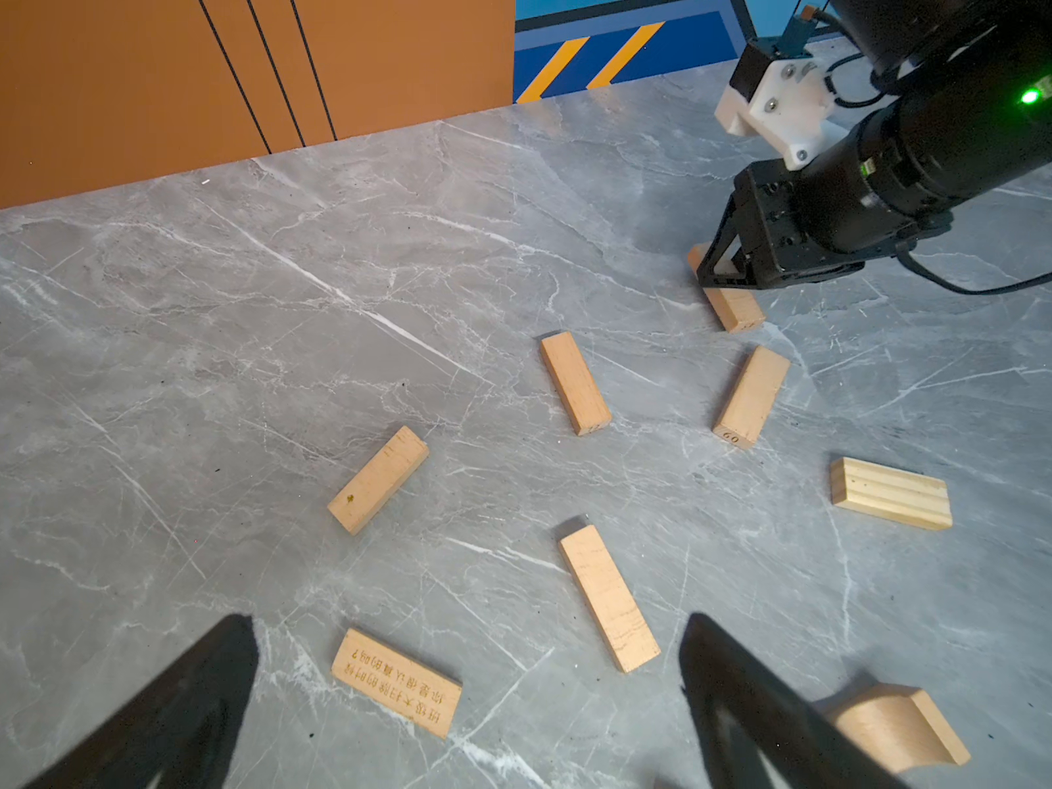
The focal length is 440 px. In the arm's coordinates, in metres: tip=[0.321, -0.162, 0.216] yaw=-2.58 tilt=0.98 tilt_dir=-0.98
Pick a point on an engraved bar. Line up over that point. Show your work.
Engraved bar: pixel (396, 682)
Where the gripper would land: (477, 648)
Offset right in the image ≈ -0.046 m
Offset up in the image ≈ -0.016 m
Image right, in the arm's axes = (cos(yaw), sin(yaw)) = (cos(-2.58), sin(-2.58)) = (-0.846, -0.533)
Image up, in the arm's axes = (-sin(yaw), cos(yaw)) = (0.533, -0.846)
Move = offset right × image right + offset up × image up = -0.046 × (-0.846, -0.533) + (-0.016) × (0.533, -0.846) = (0.030, 0.038) m
New position = tip + move = (0.321, -0.162) + (0.030, 0.038) = (0.351, -0.124) m
Distance to move = √(0.030² + 0.038²) = 0.048 m
Lined up before the move (within 0.02 m)? 0.048 ≥ 0.02, so no
